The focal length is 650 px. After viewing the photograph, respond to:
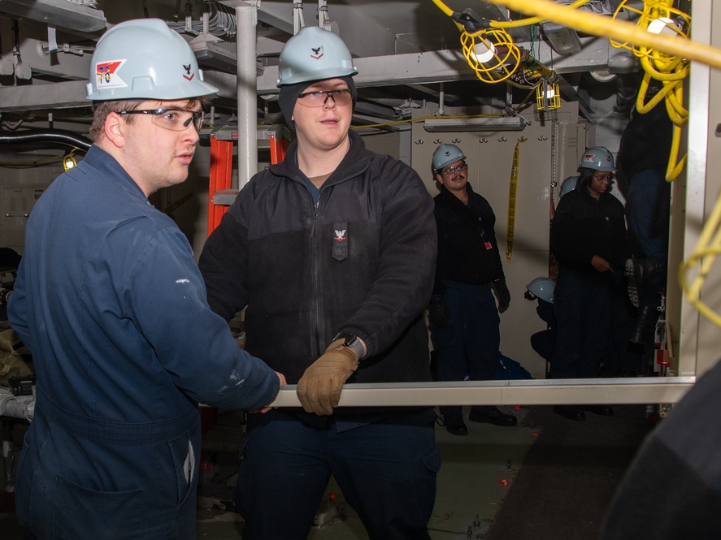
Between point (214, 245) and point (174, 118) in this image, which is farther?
point (214, 245)

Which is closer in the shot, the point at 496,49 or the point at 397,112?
the point at 496,49

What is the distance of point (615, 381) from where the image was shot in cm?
143

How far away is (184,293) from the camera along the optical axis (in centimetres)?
132

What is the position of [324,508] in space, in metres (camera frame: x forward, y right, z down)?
(3.26, -0.18, 1.21)

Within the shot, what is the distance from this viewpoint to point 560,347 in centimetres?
489

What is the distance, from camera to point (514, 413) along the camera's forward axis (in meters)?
5.07

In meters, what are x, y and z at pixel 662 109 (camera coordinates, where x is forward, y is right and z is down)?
(4.20, 1.97, -1.05)

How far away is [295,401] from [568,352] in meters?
3.64

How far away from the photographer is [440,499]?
354 cm

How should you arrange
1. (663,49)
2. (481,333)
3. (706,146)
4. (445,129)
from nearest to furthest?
(663,49) → (706,146) → (481,333) → (445,129)

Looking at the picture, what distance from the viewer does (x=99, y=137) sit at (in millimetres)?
1477

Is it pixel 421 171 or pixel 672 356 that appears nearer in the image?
pixel 672 356

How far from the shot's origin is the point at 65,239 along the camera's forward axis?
1.33 m

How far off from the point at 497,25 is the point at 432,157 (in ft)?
10.4

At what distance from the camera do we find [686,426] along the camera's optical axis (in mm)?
675

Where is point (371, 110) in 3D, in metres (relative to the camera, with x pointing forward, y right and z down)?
(6.38, 0.11, -1.58)

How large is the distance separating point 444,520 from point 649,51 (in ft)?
8.27

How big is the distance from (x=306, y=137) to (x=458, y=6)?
3.69ft

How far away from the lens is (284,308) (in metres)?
1.93

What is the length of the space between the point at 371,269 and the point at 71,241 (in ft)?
2.79

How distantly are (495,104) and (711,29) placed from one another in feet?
18.2

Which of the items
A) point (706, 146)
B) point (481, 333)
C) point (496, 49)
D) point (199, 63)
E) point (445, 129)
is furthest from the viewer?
point (445, 129)
